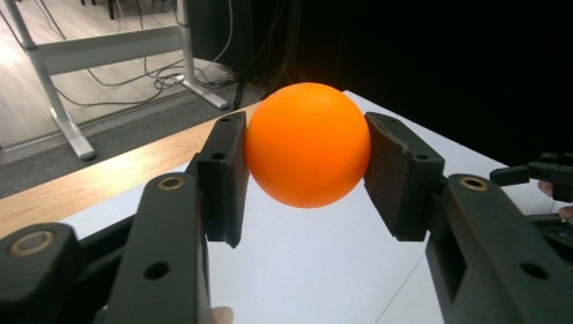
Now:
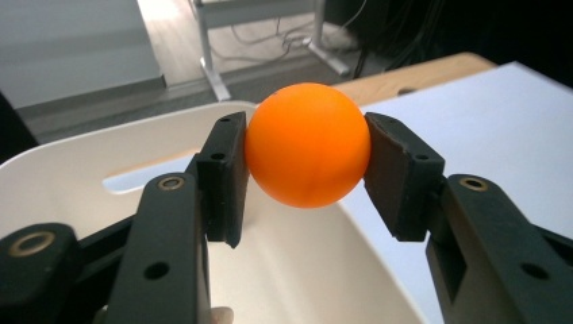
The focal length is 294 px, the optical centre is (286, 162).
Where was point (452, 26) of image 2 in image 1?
[310, 54]
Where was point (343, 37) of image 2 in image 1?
[218, 70]
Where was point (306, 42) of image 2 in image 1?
[179, 79]
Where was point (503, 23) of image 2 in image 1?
[348, 50]
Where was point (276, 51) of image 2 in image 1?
[148, 92]
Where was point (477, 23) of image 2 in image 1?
[329, 51]
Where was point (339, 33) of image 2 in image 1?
[212, 67]
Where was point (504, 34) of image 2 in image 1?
[351, 59]
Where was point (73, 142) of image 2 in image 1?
out of view
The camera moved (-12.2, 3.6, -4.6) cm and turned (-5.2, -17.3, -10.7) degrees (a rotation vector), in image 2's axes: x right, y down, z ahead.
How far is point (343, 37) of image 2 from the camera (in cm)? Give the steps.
Same point in image 1: (218, 70)
Lens distortion: small
Corrected for the turn = (218, 70) rotated by (5.2, 17.3, 10.7) degrees = (328, 38)
Parallax in x = 328 - 343 = -15 px
Pixels from centre = 328 - 286 = 42 px
Depth = (focal length * move right - pixels from centre * move ahead) / parallax = (294 * (-12.2) - 42 * (-4.6)) / (-15) = (-3586.8 - (-193.2)) / (-15) = -3393.6 / (-15) = 226.2 cm
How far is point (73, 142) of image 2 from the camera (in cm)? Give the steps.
Same point in image 1: out of view, so can't triangulate
Depth: about 19.7 cm
